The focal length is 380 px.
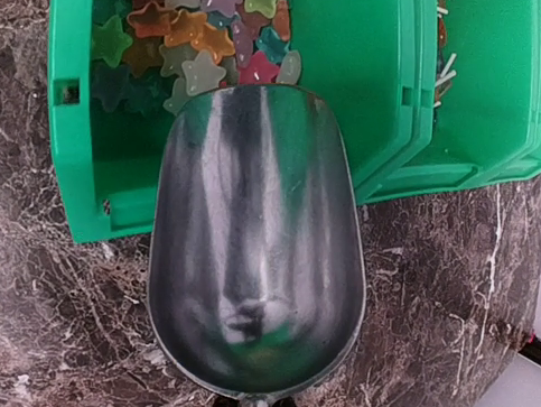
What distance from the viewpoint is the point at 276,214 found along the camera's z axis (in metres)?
0.085

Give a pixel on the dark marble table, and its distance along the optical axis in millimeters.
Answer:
[5, 250], 145 millimeters

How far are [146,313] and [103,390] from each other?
56 mm

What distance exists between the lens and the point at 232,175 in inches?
3.37

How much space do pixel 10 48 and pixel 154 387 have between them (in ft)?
0.634

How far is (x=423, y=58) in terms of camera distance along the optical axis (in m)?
0.131

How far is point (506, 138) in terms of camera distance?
0.203 m

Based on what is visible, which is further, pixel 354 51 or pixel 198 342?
pixel 354 51

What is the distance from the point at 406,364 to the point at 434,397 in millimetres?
113

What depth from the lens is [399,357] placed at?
1.026ft

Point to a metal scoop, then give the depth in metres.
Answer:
(257, 250), 0.083 metres

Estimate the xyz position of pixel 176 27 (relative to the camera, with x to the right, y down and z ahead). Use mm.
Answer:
(-40, -76, 151)

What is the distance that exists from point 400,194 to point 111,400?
0.203 metres

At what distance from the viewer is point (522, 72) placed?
185 millimetres

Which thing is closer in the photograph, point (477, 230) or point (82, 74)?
point (82, 74)

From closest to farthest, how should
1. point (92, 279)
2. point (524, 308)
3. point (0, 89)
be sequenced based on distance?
1. point (0, 89)
2. point (92, 279)
3. point (524, 308)

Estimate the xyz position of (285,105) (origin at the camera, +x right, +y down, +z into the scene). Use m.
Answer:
(0.004, -0.023, 0.090)

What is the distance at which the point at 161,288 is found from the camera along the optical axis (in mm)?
83

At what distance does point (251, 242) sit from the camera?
3.26 inches

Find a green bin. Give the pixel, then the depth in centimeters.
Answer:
(72,172), 9.6 centimeters
